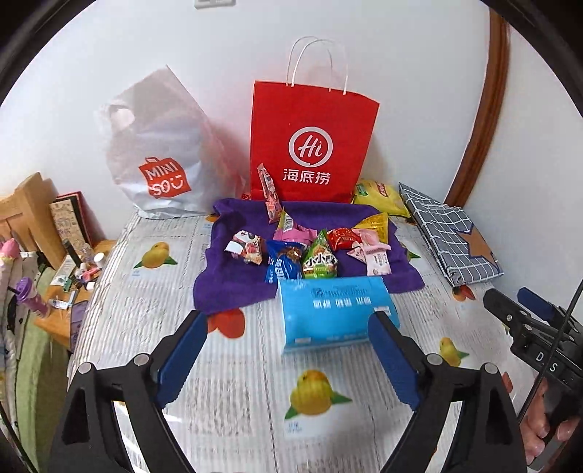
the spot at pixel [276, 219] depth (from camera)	44.4 centimetres
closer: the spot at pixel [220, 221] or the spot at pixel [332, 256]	the spot at pixel [332, 256]
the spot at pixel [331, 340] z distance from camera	24.6 centimetres
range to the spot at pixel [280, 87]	29.8 centimetres
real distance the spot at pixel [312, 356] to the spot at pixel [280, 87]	41.4 centimetres
